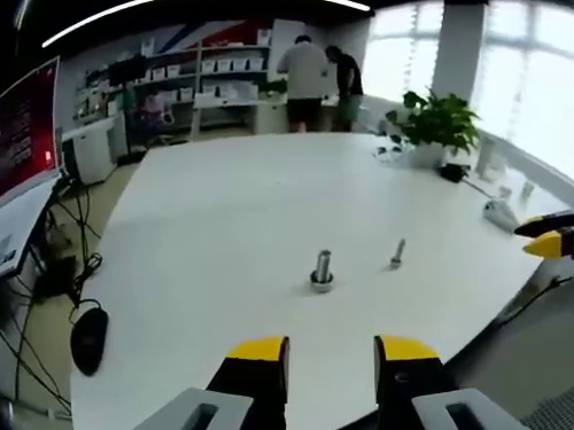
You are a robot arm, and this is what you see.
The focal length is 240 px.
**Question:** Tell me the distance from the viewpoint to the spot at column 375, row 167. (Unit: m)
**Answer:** 0.843 meters

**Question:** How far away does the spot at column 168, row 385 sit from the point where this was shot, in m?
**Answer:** 0.214 meters

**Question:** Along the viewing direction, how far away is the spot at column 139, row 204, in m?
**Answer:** 0.573 meters

